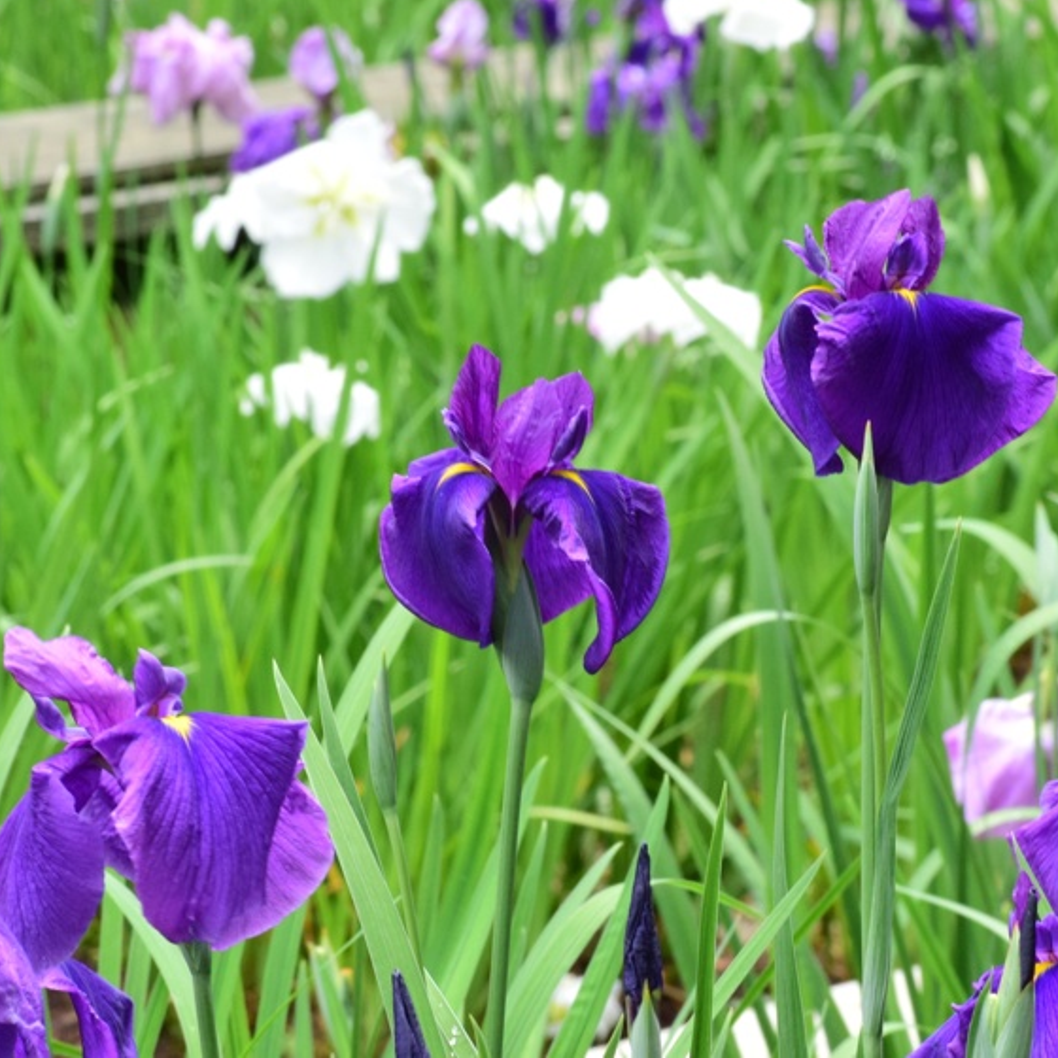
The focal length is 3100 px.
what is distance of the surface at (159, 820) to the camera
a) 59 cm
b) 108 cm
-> b
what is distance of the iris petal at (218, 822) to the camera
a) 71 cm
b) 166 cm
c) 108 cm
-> c
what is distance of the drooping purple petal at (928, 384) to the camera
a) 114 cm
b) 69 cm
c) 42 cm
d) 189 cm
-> a
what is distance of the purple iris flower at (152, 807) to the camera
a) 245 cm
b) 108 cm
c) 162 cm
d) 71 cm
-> b
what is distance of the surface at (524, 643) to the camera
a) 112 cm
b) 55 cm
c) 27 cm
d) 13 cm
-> a
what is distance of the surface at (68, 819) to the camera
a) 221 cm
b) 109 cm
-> b
